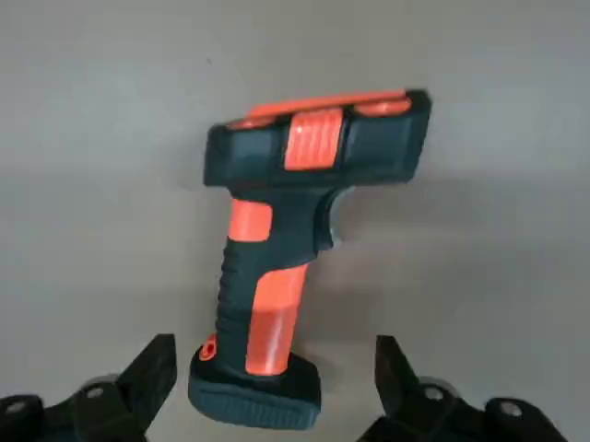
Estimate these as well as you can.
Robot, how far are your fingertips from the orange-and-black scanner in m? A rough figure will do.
roughly 0.08 meters
